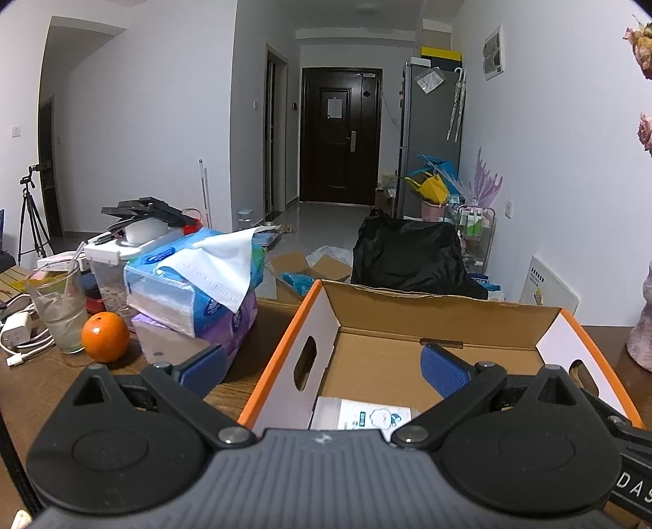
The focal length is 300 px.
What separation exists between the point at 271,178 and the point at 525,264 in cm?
305.6

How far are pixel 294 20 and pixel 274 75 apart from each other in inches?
37.67

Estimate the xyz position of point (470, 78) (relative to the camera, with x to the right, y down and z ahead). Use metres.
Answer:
(1.258, -1.666, 2.017)

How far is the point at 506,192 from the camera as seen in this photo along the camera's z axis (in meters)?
1.509

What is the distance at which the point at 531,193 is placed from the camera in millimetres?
1217

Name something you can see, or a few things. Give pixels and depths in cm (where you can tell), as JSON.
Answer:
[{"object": "glass", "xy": [57, 305]}, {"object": "lidded container", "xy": [108, 265], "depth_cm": 30.8}, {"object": "open cardboard box", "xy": [322, 309], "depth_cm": 34.7}]

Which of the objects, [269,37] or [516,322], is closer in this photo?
[516,322]

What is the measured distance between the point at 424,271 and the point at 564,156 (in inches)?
32.92

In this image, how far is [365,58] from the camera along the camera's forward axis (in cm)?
362.1

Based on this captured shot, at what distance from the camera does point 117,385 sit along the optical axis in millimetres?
71

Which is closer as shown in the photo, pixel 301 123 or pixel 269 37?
pixel 269 37

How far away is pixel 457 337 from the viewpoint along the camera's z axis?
358 millimetres

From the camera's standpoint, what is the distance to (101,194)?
8.734ft

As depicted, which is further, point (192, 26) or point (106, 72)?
point (106, 72)

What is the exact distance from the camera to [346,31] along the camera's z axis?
3.330 meters

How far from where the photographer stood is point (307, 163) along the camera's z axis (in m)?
4.428

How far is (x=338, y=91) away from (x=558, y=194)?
3838 mm

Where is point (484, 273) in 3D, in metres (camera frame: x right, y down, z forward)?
(1.038, 0.012, 1.796)
